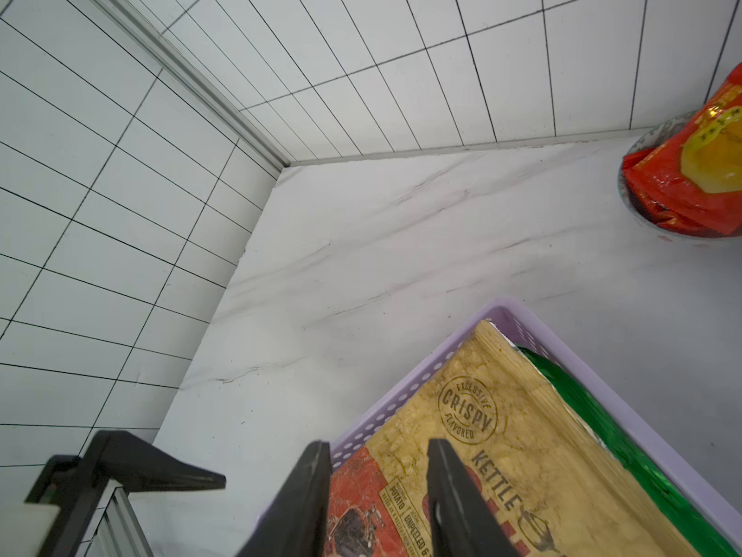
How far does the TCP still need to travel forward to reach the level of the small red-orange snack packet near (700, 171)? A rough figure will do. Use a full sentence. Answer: Depth-wise, along the approach, the small red-orange snack packet near (700, 171) lies in front of the fingers by 192 mm.
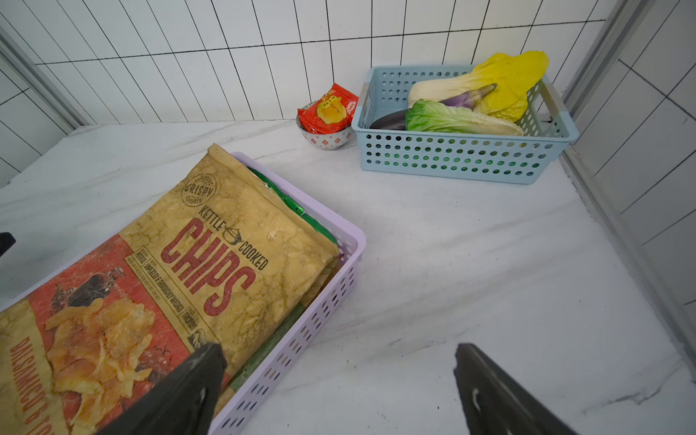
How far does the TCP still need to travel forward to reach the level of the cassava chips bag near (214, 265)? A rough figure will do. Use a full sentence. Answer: Depth-wise, along the approach, the cassava chips bag near (214, 265) lies in front of the fingers by 146 mm.
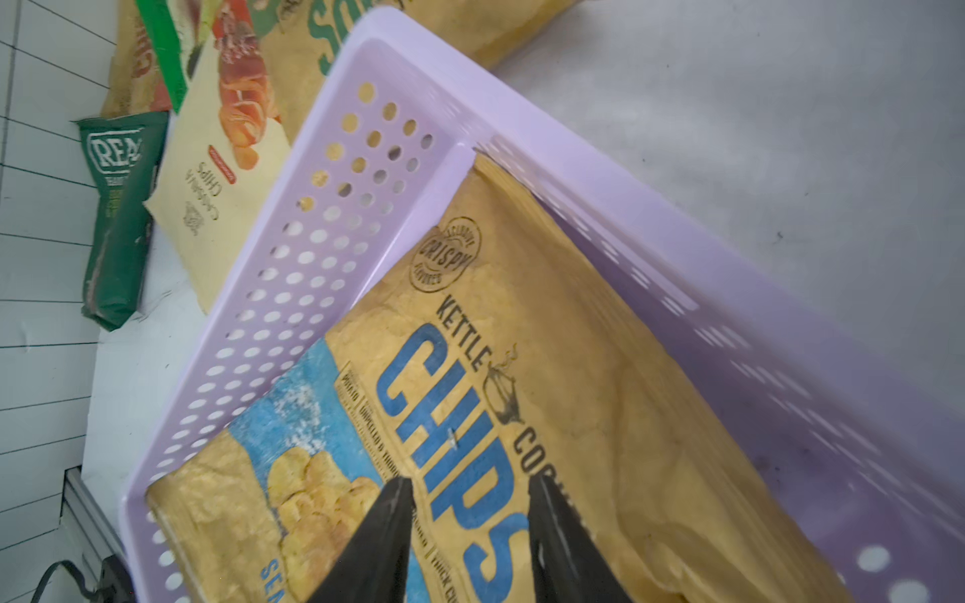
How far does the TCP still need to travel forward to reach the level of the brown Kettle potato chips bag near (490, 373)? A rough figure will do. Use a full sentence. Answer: Depth-wise, along the approach, the brown Kettle potato chips bag near (490, 373) lies in front of the fingers by 59 mm.
